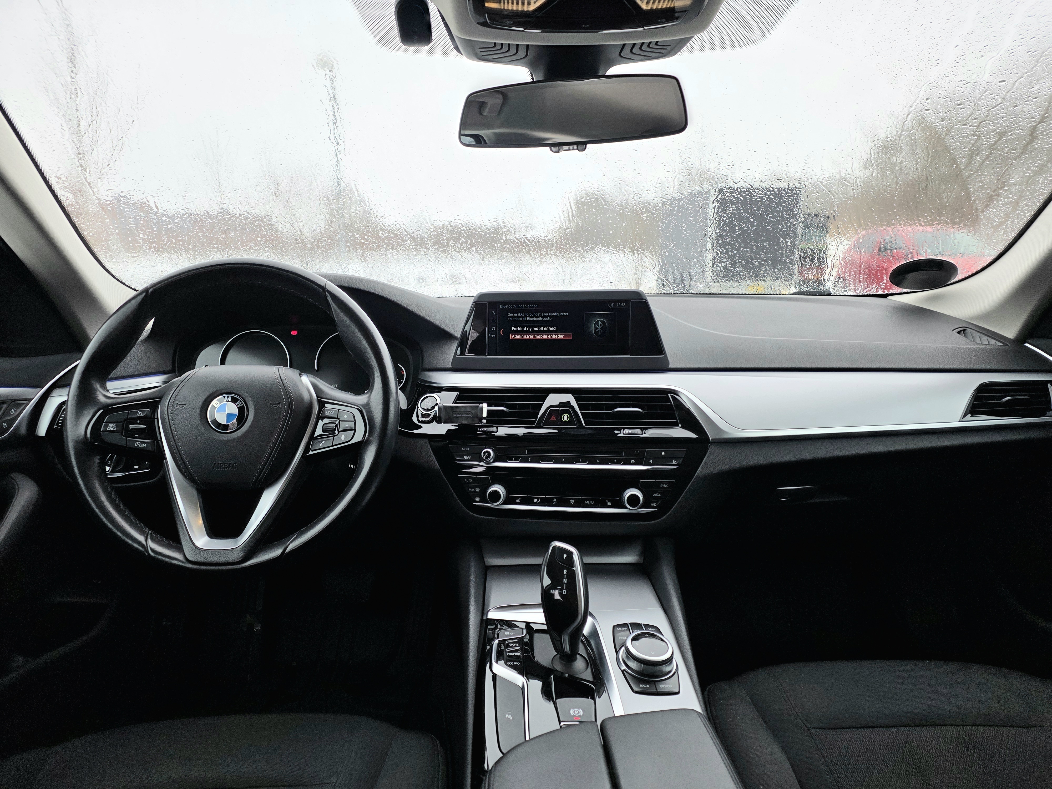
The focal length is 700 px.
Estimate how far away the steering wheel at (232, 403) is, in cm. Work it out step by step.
Opposite edges: (64, 421), (398, 421)
Real span ≈ 39.6 cm
Span in pixels = 398 − 64 = 334 px
Distance = focal length × real span ÷ span in pixels = 700 × 39.6 ÷ 334 = 83.0 cm
